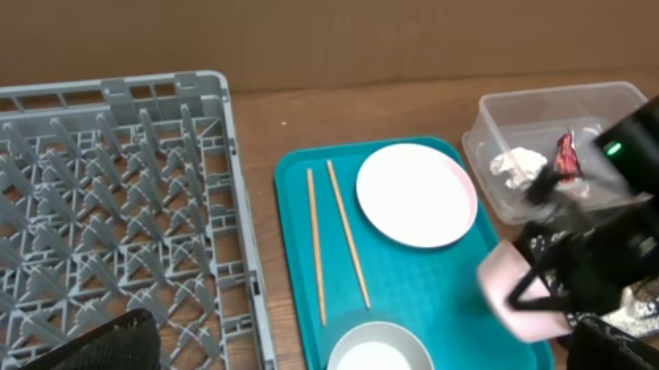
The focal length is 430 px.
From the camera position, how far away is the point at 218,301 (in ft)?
1.748

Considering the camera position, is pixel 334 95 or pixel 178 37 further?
pixel 334 95

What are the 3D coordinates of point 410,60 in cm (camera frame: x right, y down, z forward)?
(14.8, -22.8, 77.2)

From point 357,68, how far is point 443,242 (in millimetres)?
351

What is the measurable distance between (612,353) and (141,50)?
710 millimetres

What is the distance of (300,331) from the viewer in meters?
0.534

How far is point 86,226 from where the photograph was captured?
1.844ft

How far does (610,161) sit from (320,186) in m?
0.406

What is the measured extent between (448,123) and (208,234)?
452 mm

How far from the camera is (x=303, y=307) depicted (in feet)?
1.786

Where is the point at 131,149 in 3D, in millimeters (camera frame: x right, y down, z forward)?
(-289, -52, 653)

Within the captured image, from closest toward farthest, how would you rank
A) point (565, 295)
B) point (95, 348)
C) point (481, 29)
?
point (95, 348)
point (565, 295)
point (481, 29)

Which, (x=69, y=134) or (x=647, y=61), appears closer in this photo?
(x=69, y=134)

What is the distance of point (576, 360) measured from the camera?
0.089 m

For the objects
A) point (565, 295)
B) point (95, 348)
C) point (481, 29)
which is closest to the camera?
point (95, 348)

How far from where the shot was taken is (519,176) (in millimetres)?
578

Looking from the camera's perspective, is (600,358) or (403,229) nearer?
(600,358)

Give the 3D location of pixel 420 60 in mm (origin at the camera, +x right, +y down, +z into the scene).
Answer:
(169, -230, 777)

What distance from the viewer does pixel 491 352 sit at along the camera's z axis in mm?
531

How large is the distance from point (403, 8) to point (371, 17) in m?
0.053

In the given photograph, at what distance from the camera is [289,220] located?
61.7 cm

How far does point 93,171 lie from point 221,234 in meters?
0.201

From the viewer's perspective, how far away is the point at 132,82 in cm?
62.0
